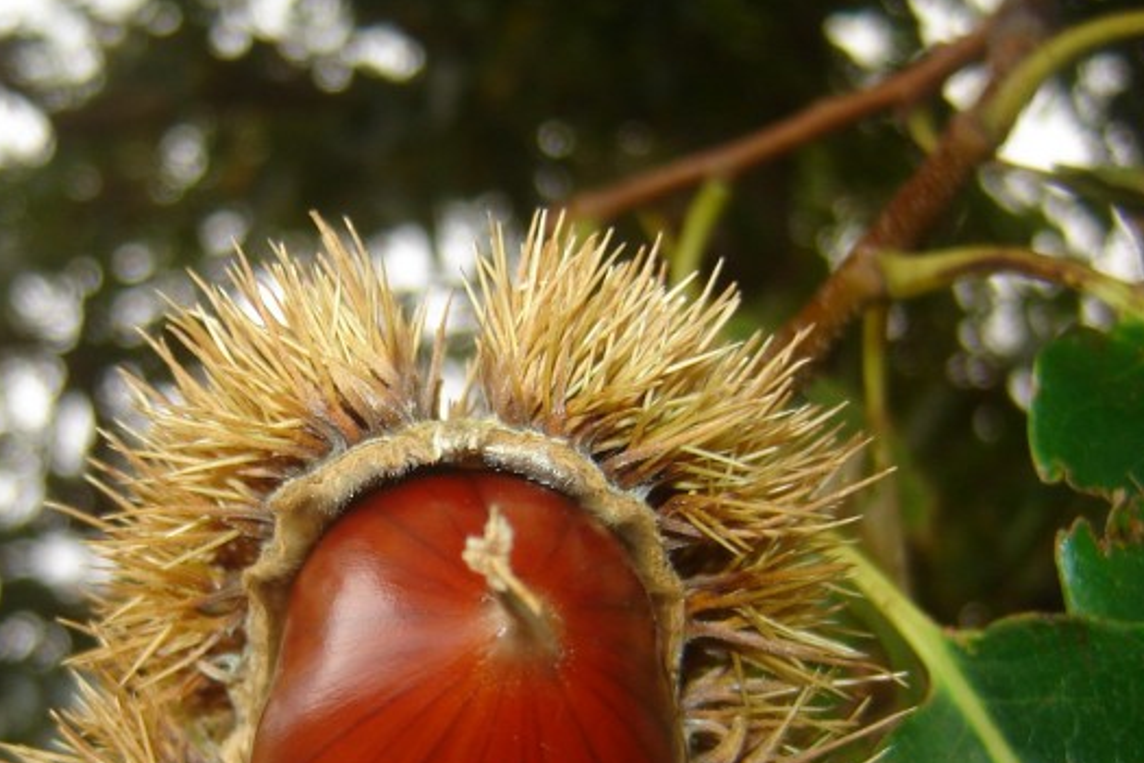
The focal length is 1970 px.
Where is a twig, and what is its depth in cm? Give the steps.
Location: (783, 131)
Opposite edges: (569, 214), (983, 49)
Span in the image = sqrt((983 - 569)^2 + (214 - 49)^2) = 446 px
Physical span: about 3.4 cm
Depth = focal length * physical span / span in the image = 1970 * 3.4 / 446 = 15.0 cm
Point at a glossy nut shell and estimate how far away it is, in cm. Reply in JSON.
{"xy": [467, 729], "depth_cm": 10.7}
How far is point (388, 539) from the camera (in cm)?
11.4
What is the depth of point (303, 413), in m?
0.119
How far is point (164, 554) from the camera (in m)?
0.121
